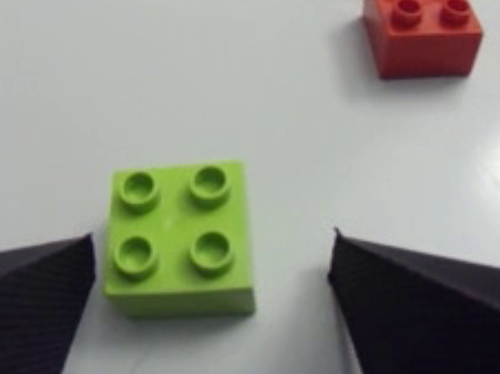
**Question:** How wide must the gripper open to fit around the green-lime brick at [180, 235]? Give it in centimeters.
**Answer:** Measured across, the green-lime brick at [180, 235] comes to 2.9 cm.

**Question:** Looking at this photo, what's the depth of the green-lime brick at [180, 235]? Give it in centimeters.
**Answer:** Seen from the camera, the green-lime brick at [180, 235] lies at a depth of 10.5 cm.

